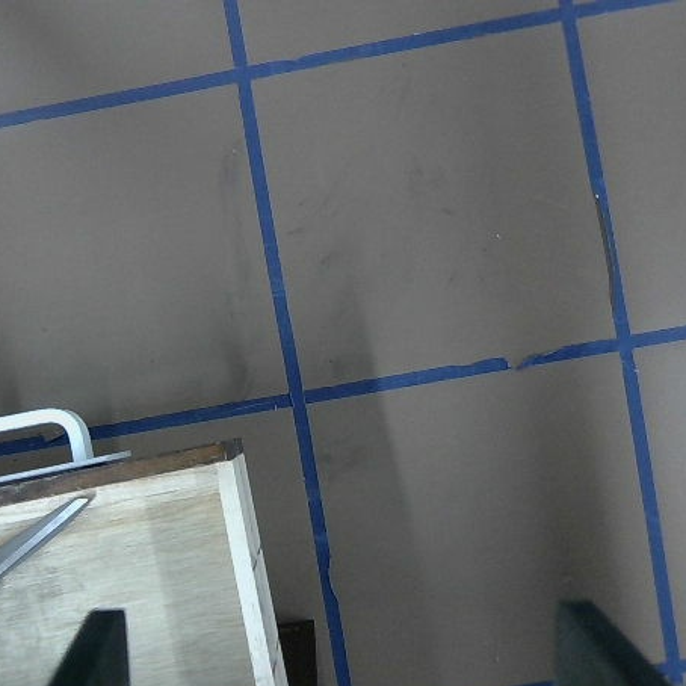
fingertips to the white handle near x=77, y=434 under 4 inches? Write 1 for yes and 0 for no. 0
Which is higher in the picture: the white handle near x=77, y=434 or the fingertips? the white handle near x=77, y=434
